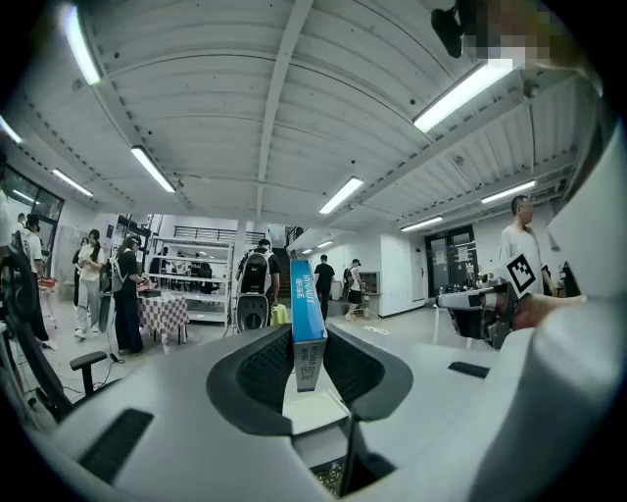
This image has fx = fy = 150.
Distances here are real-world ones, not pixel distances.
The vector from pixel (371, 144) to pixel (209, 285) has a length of 4.8 m.
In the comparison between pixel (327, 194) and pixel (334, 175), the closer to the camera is pixel (334, 175).
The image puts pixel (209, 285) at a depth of 3.6 m.
